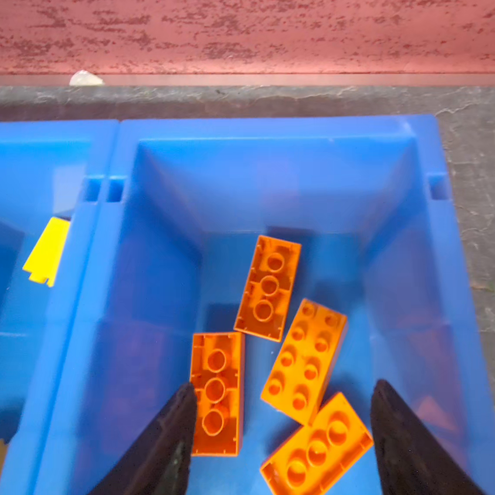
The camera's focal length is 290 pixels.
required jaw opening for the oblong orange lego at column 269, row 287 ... 1.3 in.
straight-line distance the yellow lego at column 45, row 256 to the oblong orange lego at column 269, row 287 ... 6.2 in.
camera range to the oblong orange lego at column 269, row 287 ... 8.0 in.
